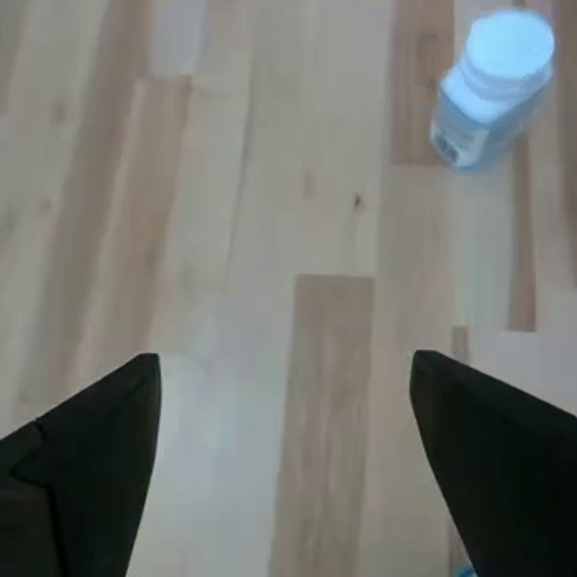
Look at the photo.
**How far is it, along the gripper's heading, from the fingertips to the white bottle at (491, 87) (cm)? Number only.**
17.7

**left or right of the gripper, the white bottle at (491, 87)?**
right

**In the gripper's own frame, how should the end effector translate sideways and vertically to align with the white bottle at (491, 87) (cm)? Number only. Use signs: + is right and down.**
11.2, -5.7

